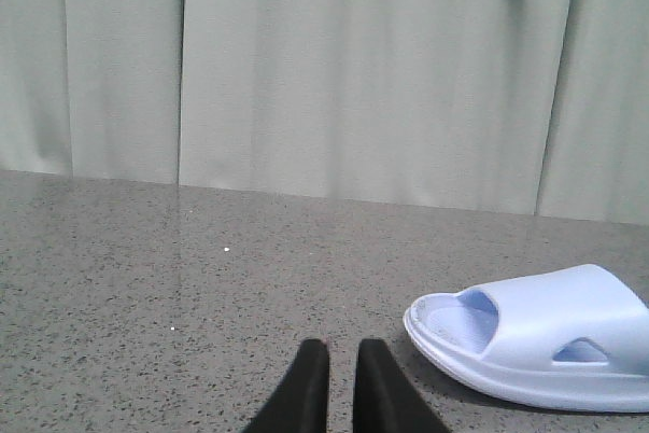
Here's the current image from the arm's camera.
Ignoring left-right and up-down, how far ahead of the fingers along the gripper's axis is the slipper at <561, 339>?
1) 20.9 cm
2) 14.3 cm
2)

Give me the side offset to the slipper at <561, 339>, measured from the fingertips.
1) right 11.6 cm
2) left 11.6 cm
1)

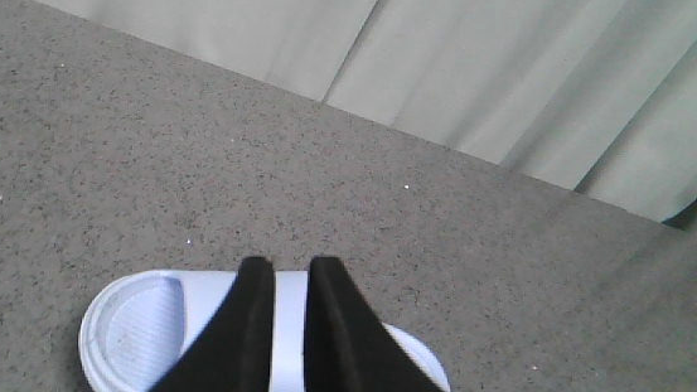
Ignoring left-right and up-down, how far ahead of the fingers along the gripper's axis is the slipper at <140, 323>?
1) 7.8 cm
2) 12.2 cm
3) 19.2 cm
3)

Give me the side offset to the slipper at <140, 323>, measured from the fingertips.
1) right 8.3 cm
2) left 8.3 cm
2)

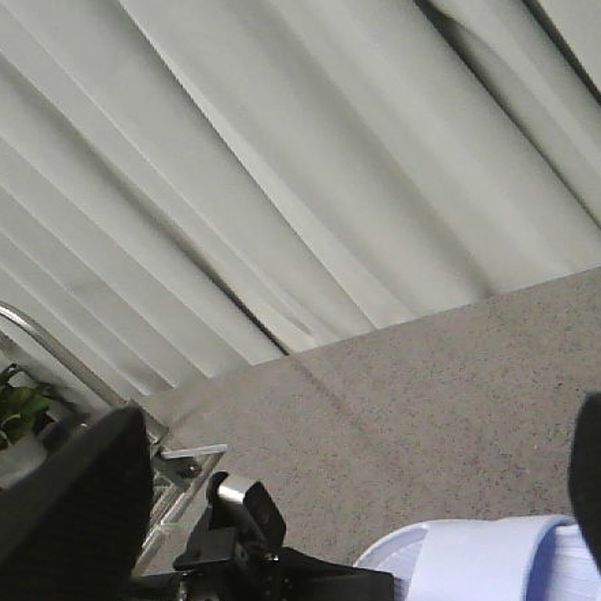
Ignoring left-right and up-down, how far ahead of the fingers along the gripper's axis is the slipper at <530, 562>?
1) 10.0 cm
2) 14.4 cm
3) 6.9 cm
2)

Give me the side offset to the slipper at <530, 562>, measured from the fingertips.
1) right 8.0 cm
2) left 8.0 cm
1)

